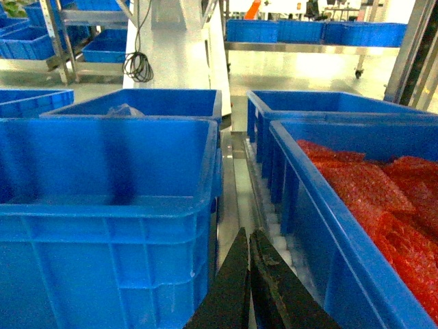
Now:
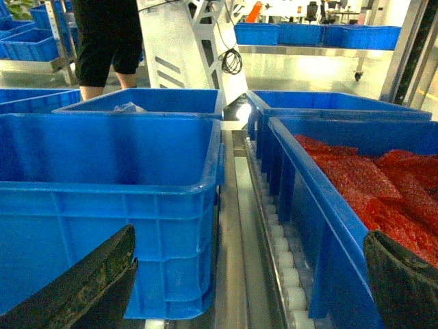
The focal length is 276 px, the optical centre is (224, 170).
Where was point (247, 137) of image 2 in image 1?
[247, 138]
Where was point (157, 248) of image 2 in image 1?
[146, 276]
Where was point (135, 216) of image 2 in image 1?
[119, 241]
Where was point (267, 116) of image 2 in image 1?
[268, 120]
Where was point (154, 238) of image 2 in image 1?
[142, 266]
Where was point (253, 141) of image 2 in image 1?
[253, 143]
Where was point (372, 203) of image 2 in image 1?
[384, 219]
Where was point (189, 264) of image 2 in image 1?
[182, 290]
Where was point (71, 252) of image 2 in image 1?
[49, 280]
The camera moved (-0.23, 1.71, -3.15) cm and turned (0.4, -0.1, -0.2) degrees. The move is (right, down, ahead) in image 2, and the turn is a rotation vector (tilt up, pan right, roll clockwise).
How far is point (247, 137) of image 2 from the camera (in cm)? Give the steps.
Same point in image 1: (247, 138)
Lens distortion: small
With the camera's turn undone = (247, 138) rotated by (-0.4, 0.1, 0.2) degrees = (248, 140)
Parallax in y = 140 - 137 = 3 px, too small to triangulate
Estimated depth: about 94.1 cm
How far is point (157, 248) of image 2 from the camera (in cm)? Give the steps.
Same point in image 1: (146, 276)
Lens distortion: small
With the camera's turn undone = (146, 276) rotated by (-0.4, 0.1, 0.2) degrees = (146, 278)
Parallax in y = 278 - 248 = 30 px
Pixels from centre = 278 - 170 = 108 px
Depth = (focal length * move down - pixels from centre * move ahead) / parallax = (276 * 1.71 - 108 * (-3.15)) / 30 = (471.96 - (-340.2)) / 30 = 812.16 / 30 = 27.1 cm
